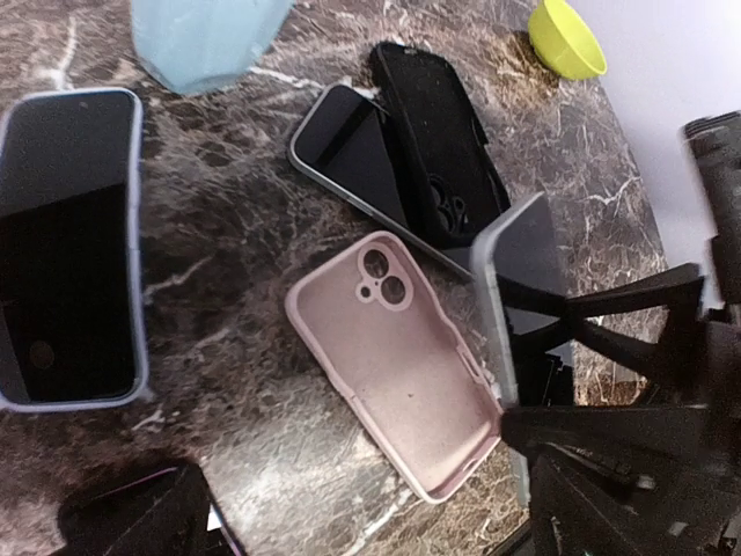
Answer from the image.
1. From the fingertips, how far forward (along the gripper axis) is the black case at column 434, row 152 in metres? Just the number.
0.195
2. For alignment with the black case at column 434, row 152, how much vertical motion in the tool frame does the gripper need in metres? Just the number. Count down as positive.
-0.063
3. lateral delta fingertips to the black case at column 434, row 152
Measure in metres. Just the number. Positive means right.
0.044
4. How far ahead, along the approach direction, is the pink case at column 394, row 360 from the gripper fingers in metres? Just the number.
0.118
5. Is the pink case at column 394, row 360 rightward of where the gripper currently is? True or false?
True.
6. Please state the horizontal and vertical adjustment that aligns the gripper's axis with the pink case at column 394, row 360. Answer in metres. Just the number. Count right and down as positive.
0.015, 0.042
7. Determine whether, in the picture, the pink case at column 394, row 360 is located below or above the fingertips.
Above.
